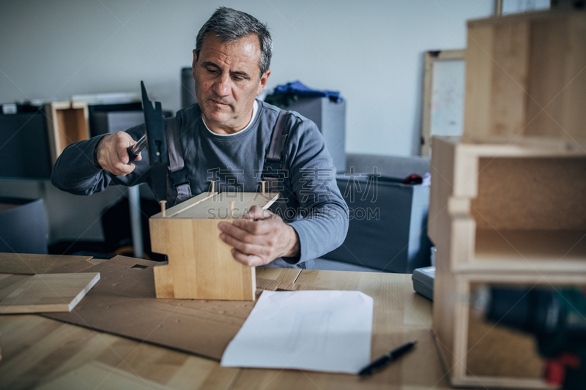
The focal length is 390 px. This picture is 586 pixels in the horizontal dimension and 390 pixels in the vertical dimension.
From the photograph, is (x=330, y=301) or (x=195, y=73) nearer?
(x=330, y=301)

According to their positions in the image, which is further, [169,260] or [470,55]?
[169,260]

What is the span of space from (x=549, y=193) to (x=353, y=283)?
0.44m

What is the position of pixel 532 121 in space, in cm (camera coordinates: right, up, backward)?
(35, 11, -56)

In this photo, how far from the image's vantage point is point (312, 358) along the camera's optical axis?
0.62m

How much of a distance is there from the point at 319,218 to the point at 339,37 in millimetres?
1719

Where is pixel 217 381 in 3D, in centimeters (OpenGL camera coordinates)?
(-11, -27, -57)

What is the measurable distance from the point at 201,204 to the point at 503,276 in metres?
0.64

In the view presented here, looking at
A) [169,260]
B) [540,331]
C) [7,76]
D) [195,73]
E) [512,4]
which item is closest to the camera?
[540,331]

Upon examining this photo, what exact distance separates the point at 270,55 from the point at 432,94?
1.35 metres

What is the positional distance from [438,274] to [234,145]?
842 millimetres

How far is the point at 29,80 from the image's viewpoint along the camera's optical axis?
305 cm

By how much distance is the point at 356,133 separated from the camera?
8.30ft

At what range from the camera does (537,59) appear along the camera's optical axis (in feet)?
1.83

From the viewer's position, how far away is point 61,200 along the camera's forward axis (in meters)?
3.16

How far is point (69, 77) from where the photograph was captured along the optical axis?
2.96m

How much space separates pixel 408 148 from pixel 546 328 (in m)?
2.07

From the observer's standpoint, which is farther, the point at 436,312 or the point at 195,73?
the point at 195,73

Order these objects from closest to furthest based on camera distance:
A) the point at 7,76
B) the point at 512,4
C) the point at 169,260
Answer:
the point at 169,260, the point at 512,4, the point at 7,76

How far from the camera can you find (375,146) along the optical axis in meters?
2.52

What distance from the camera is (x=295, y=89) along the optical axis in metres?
2.15

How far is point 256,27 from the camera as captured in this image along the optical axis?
1271 millimetres

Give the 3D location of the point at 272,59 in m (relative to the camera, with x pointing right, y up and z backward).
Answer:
(-0.13, 0.89, -2.56)
